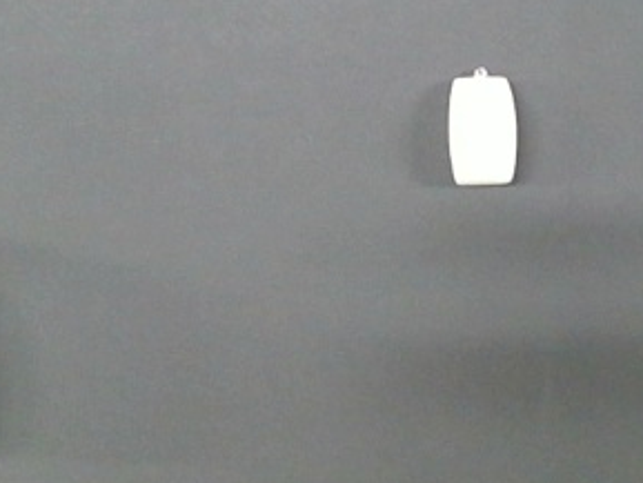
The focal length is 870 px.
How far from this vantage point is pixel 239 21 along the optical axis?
514 mm

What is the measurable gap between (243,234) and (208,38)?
121 mm

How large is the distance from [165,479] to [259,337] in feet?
0.418

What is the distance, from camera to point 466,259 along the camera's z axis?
537 millimetres

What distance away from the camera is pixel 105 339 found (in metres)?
0.577

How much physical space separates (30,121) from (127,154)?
2.50 inches

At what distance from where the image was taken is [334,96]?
520 mm

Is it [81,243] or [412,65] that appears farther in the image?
[81,243]

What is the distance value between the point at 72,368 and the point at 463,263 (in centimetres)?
26.9

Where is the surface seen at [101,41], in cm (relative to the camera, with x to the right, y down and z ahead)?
(-13.1, -12.0, 52.6)

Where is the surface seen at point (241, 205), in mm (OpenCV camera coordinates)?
(-49, -22, 544)

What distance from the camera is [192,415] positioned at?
1.920ft

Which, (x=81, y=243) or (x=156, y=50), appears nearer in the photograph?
(x=156, y=50)

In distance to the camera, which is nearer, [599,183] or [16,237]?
[599,183]

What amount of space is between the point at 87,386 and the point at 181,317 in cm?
8.4

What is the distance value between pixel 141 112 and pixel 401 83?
160 mm

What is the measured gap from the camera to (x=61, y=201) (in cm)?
55.5

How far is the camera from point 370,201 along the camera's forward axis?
53.4 centimetres

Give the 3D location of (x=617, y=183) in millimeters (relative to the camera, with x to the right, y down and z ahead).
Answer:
(180, -35, 514)

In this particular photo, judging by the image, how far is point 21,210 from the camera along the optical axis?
559mm

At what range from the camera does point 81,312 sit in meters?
0.574
